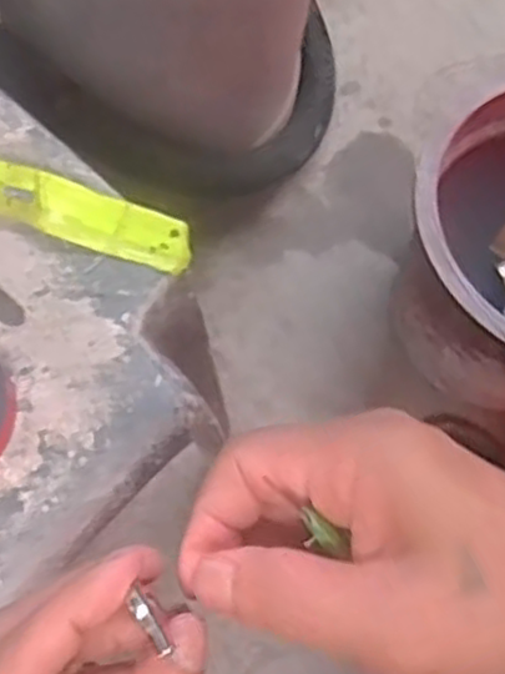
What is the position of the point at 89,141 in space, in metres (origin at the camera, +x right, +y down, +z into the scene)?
(-0.153, -0.179, 0.780)

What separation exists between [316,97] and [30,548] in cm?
65.3

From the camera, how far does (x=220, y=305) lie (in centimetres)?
88.2

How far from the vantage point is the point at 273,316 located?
883 millimetres

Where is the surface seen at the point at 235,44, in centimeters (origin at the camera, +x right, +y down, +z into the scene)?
(-1.6, -23.2, 68.8)

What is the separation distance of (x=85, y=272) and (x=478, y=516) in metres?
0.271

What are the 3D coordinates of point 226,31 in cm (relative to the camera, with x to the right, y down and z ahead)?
(-2.2, -23.4, 66.4)

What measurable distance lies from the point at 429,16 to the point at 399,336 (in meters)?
0.398

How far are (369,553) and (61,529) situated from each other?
20.1 cm

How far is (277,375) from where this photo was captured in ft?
2.816

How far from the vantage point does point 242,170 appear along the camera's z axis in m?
0.859

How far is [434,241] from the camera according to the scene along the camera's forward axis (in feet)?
2.195

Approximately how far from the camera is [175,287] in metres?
0.459

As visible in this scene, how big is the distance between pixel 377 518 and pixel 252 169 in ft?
2.180

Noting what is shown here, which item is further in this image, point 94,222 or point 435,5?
point 435,5

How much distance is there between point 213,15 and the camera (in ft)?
2.091

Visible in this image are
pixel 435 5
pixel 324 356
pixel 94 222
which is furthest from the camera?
pixel 435 5

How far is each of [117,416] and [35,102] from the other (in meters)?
0.401

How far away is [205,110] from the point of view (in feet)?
2.509

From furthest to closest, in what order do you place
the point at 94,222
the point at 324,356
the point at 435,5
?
the point at 435,5, the point at 324,356, the point at 94,222

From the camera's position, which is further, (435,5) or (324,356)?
(435,5)

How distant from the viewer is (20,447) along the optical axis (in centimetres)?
40.7
